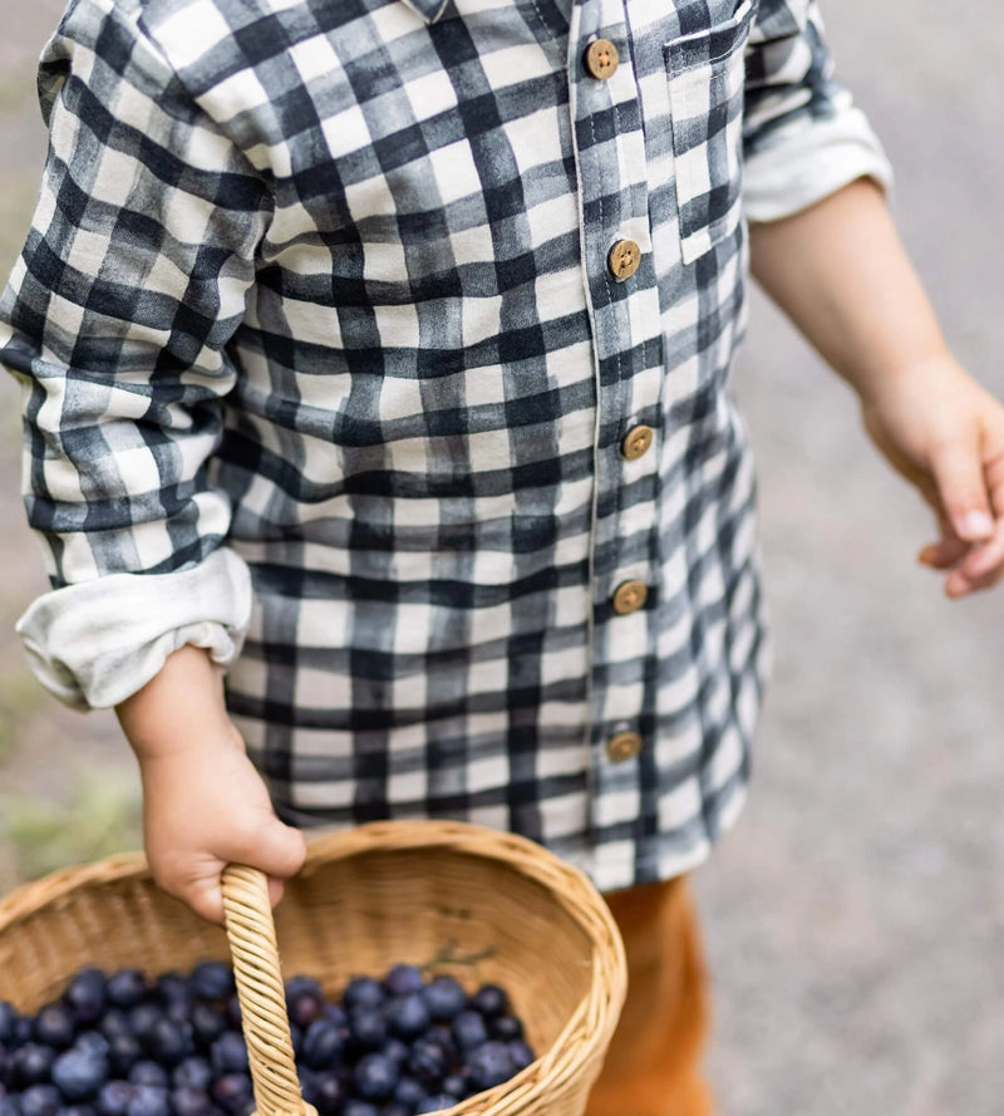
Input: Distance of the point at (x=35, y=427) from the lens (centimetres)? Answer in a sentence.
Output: The camera sees the point at (x=35, y=427) at a depth of 96.3 centimeters.
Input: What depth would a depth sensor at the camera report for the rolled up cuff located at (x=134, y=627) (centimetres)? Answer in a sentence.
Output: In camera coordinates, the rolled up cuff located at (x=134, y=627) has a depth of 96.5 centimeters.
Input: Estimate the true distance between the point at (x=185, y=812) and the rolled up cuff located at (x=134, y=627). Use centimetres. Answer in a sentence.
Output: The distance from the point at (x=185, y=812) to the rolled up cuff located at (x=134, y=627) is 8.4 centimeters.
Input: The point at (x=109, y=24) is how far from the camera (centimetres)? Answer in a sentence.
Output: The point at (x=109, y=24) is at a depth of 89.2 centimeters.
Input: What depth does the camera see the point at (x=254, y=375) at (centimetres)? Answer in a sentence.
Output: The distance from the camera to the point at (x=254, y=375) is 101.8 centimeters.
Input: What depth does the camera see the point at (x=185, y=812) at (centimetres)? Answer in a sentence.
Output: The point at (x=185, y=812) lies at roughly 97.7 centimeters from the camera.
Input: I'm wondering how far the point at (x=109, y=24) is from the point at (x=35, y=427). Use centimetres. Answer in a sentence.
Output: A string stretched from the point at (x=35, y=427) to the point at (x=109, y=24) would measure 17.6 centimeters.
